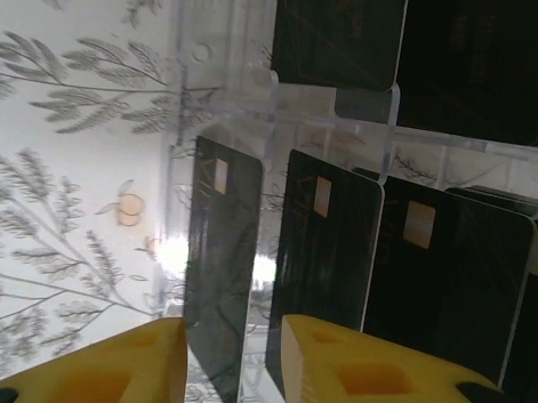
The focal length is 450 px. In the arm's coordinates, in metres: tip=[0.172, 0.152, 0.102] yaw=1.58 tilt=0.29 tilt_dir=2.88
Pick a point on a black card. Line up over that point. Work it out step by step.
Black card: at (227, 177)
Spot straight below the gripper: (219, 244)
Offset right in the picture ≈ 0.003 m
Offset up in the picture ≈ 0.023 m
Picture right, in the arm's axes = (cos(yaw), sin(yaw)) = (cos(1.58), sin(1.58)) = (-0.009, 1.000)
Picture up, in the arm's axes = (-sin(yaw), cos(yaw)) = (-1.000, -0.009)
Move = offset right · picture right + offset up · picture up = 0.003 · (-0.009, 1.000) + 0.023 · (-1.000, -0.009) = (-0.023, 0.003) m
New position = tip + move = (0.172, 0.152) + (-0.023, 0.003) = (0.149, 0.155) m
Length of the move = √((-0.023)² + 0.003²) = 0.023 m
Lined up before moving (within 0.02 m)? 0.023 ≥ 0.02, so no
